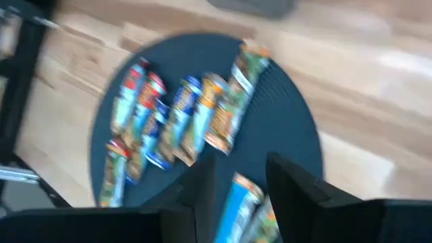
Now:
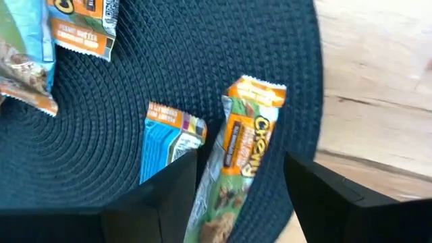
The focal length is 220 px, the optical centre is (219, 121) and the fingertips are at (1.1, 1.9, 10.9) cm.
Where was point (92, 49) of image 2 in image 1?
[220, 147]
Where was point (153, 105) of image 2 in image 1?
[239, 176]
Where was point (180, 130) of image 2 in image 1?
[248, 189]
